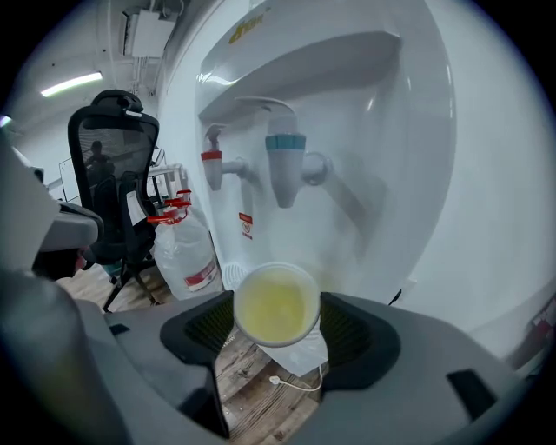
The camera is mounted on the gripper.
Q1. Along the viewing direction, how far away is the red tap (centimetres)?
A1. 13.4 centimetres

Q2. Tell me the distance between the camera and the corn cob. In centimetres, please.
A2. Can't see any corn cob

